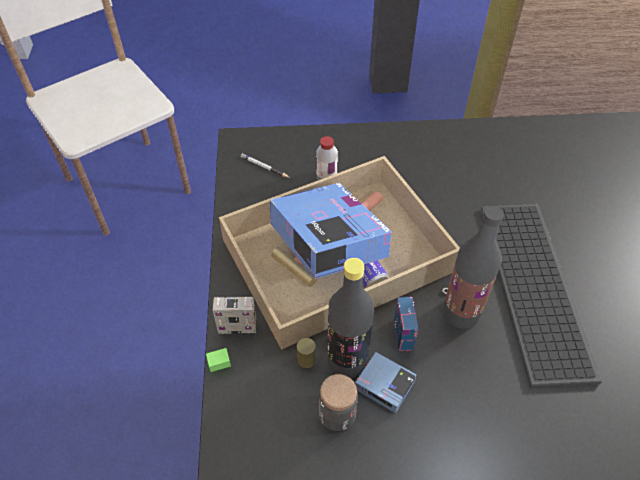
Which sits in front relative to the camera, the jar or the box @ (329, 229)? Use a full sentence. In the comparison between the jar and the box @ (329, 229), the closer to the camera is the jar.
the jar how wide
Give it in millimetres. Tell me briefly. The real-world width of the jar is close to 61mm.
